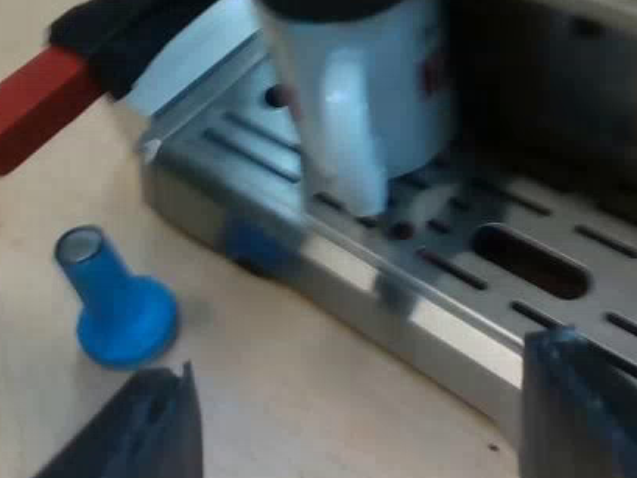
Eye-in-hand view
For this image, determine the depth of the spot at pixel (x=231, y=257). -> Measured from the camera, the spot at pixel (x=231, y=257) is 19.6 in away.
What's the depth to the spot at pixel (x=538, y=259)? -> The camera is separated from the spot at pixel (x=538, y=259) by 15.9 in.
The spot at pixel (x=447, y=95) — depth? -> The spot at pixel (x=447, y=95) lies at roughly 16.7 in from the camera.
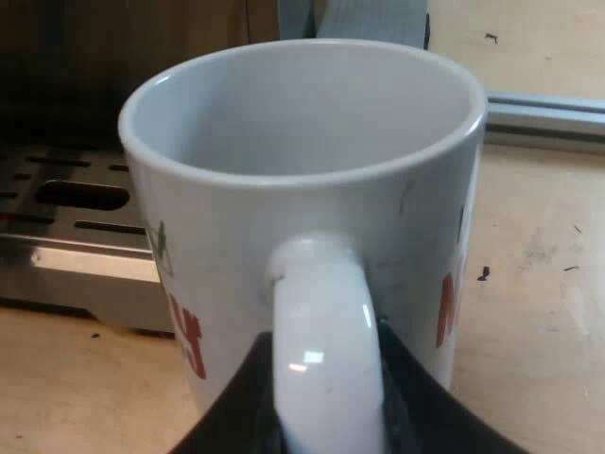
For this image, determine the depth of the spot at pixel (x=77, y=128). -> Measured from the camera, the spot at pixel (x=77, y=128) is 15.0 in away.
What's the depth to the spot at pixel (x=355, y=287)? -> The camera is separated from the spot at pixel (x=355, y=287) by 3.8 in.
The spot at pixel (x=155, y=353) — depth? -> The spot at pixel (x=155, y=353) lies at roughly 13.1 in from the camera.
